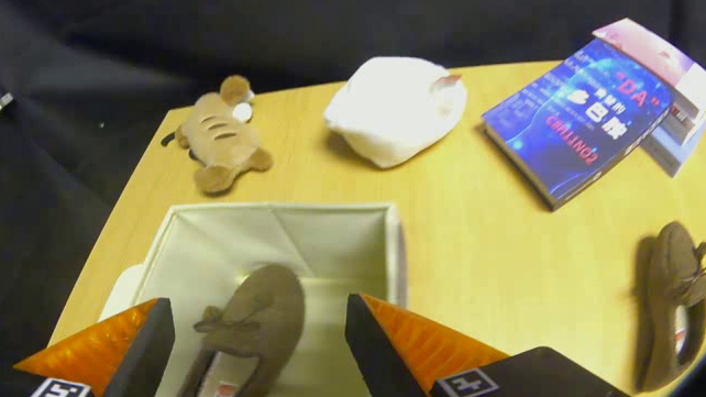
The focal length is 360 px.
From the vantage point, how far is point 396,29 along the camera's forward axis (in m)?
0.58

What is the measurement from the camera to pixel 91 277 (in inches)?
17.14

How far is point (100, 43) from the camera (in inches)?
21.54

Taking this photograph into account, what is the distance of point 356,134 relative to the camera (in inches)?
16.52

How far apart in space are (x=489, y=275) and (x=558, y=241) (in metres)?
0.10

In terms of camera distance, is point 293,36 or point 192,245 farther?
point 293,36

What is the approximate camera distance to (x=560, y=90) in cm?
41.6

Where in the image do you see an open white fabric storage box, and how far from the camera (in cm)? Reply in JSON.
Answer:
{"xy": [356, 234], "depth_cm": 28.7}

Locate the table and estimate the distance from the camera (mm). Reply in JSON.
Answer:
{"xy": [515, 245], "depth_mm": 374}

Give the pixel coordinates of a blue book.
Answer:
[578, 119]

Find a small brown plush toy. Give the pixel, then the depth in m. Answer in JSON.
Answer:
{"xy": [220, 133], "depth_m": 0.494}

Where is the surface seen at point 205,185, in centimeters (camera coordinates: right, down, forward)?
(-20.3, -1.9, 46.9)

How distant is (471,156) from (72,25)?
0.80 meters

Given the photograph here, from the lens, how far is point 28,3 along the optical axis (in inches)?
16.04

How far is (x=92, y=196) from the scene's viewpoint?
0.78 metres

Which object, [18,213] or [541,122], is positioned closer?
[541,122]

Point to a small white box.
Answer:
(680, 87)

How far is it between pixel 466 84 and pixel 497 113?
14.1 centimetres

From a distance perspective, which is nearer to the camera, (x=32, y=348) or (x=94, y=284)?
(x=94, y=284)

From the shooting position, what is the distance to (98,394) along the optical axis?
64mm

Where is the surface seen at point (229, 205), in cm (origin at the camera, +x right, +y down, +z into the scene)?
(-9.6, 0.7, 27.1)

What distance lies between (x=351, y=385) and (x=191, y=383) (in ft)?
0.48
